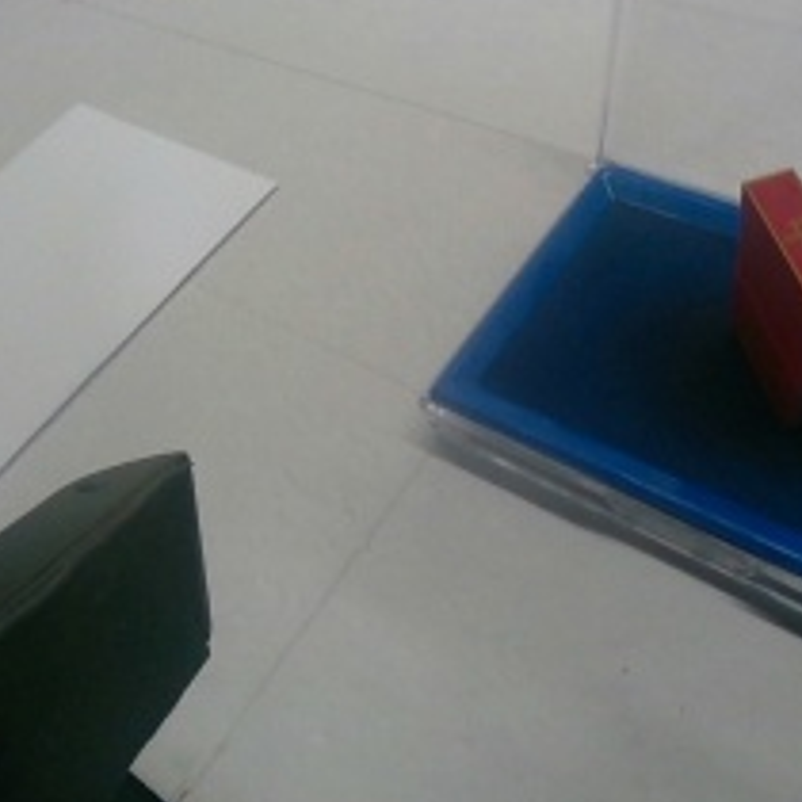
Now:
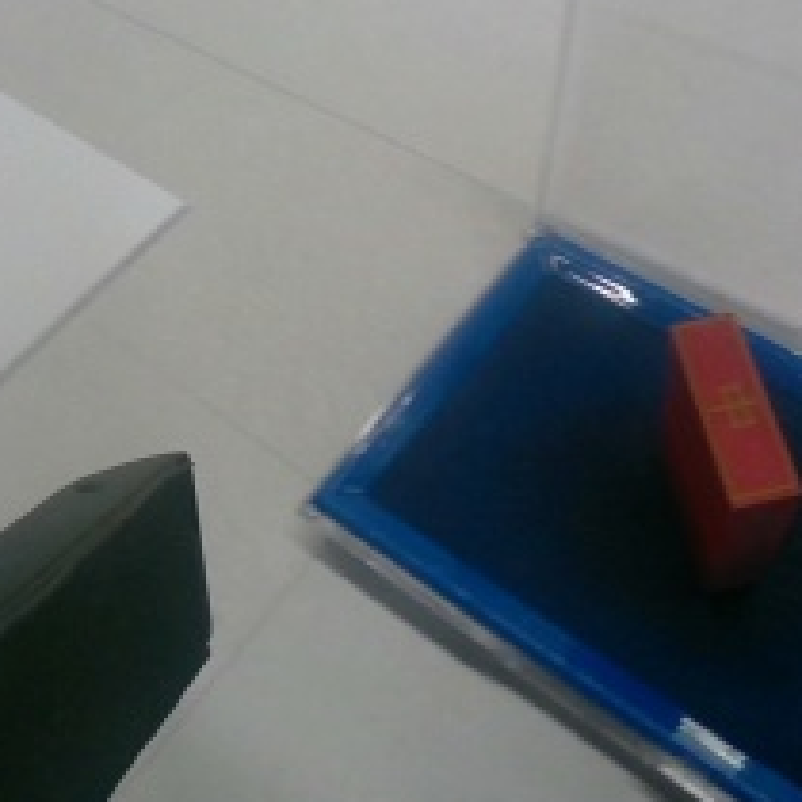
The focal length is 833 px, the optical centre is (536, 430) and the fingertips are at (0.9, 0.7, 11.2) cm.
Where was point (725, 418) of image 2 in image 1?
[798, 244]
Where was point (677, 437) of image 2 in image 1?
[751, 291]
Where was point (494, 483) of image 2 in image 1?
[588, 364]
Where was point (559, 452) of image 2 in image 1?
[642, 335]
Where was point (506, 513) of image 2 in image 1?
[602, 386]
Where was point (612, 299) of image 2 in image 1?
[672, 216]
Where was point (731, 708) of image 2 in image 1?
out of view
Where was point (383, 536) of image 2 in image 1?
[497, 415]
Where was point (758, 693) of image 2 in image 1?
out of view
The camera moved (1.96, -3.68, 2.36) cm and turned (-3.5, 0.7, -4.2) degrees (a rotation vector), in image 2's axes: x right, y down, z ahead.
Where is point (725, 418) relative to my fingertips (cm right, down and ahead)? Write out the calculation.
In image 1: (798, 244)
Lens distortion: small
Without the rotation = (798, 244) rotated by (3.5, -0.7, 4.2) degrees = (806, 210)
Shift in y = 210 - 418 = -208 px
Pixels from centre = 210 - 430 = -220 px
Depth = (focal length * move down - pixels from centre * move ahead) / shift = (833 * (-3.68) - (-220) * 2.36) / (-208) = (-3065.44 - (-519.2)) / (-208) = -2546.24 / (-208) = 12.2 cm
Right of the camera = (x - centre x) * depth / focal length = (725 - 536) * 12.2 / 833 = 2.8 cm
Down from the camera = (y - centre y) * depth / focal length = (418 - 430) * 12.2 / 833 = -0.2 cm
From the fingertips = (right, down, depth) - fingertips = (2.8, -0.2, 12.2) - (0.9, 0.7, 11.2) = (1.9, -0.9, 1.0) cm
Between the fingers? maybe
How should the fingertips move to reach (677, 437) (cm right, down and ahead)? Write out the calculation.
In image 1: (751, 291)
Lens distortion: small
Without the rotation = (751, 291) rotated by (3.5, -0.7, 4.2) degrees = (754, 255)
Shift in y = 255 - 437 = -182 px
Pixels from centre = 255 - 430 = -175 px
Depth = (focal length * move down - pixels from centre * move ahead) / shift = (833 * (-3.68) - (-175) * 2.36) / (-182) = (-3065.44 - (-413)) / (-182) = -2652.44 / (-182) = 14.6 cm
Right of the camera = (x - centre x) * depth / focal length = (677 - 536) * 14.6 / 833 = 2.5 cm
Down from the camera = (y - centre y) * depth / focal length = (437 - 430) * 14.6 / 833 = 0.1 cm
From the fingertips = (right, down, depth) - fingertips = (2.5, 0.1, 14.6) - (0.9, 0.7, 11.2) = (1.6, -0.6, 3.4) cm
Between the fingers? no
